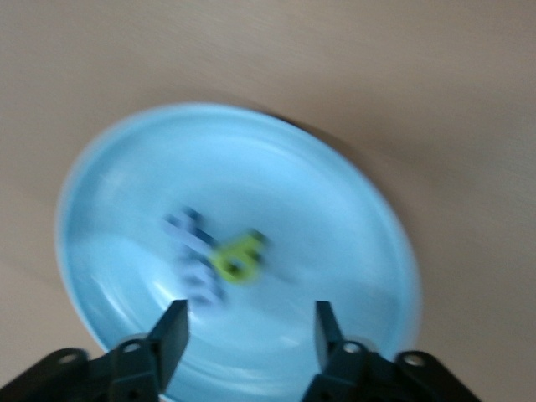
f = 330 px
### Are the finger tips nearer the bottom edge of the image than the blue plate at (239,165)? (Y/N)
Y

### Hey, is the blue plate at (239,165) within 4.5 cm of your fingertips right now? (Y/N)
N

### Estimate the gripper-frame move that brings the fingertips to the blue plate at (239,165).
left: 0.6 cm; up: 8.2 cm; forward: 1.1 cm

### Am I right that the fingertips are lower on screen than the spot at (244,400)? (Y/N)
N

